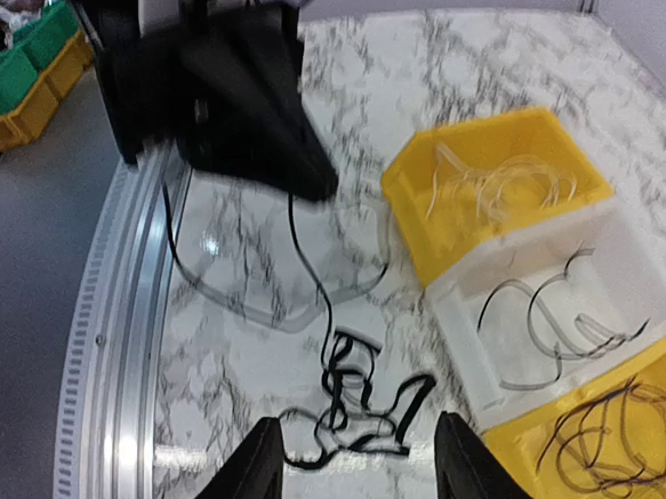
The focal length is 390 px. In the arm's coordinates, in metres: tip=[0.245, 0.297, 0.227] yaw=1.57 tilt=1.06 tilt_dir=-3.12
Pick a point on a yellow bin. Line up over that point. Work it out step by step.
Yellow bin: at (488, 135)
Where the gripper would land: (373, 462)
Error right in the picture ≈ 0.120 m
Error up in the picture ≈ 0.265 m
Picture right, in the arm's axes = (cos(yaw), sin(yaw)) = (cos(1.57), sin(1.57)) = (0.001, 1.000)
Picture up, in the arm's axes = (-sin(yaw), cos(yaw)) = (-1.000, 0.001)
Move = error right · picture right + error up · picture up = 0.120 · (0.001, 1.000) + 0.265 · (-1.000, 0.001) = (-0.265, 0.120) m
Goal = tip + move = (0.245, 0.297) + (-0.265, 0.120) = (-0.020, 0.417) m
Distance to move = √((-0.265)² + 0.120²) = 0.291 m
Lined up before the move (within 0.02 m)? 0.291 ≥ 0.02, so no
